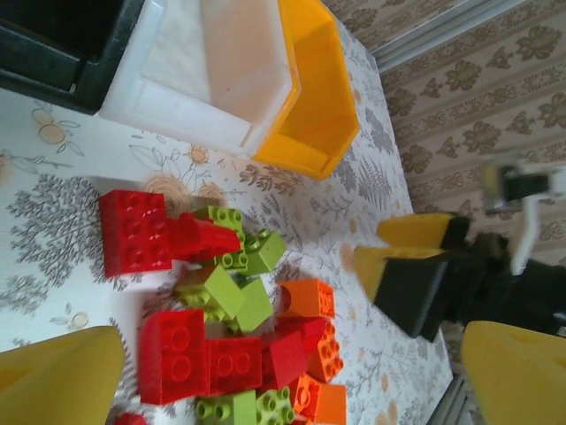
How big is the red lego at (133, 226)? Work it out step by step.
Actual size ≈ 4.5 cm
Opposite edges: (129, 191), (139, 271)
Size in pixels = √((139 − 129)² + (271 − 191)²) = 81 px
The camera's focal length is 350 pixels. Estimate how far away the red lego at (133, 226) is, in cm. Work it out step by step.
Distance = focal length × actual size / size in pixels = 350 × 4.5 / 81 = 19.4 cm
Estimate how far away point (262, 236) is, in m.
0.272
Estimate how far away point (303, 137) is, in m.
0.374
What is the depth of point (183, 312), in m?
0.200
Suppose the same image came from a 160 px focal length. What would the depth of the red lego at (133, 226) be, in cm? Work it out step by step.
Distance = focal length × actual size / size in pixels = 160 × 4.5 / 81 = 8.9 cm
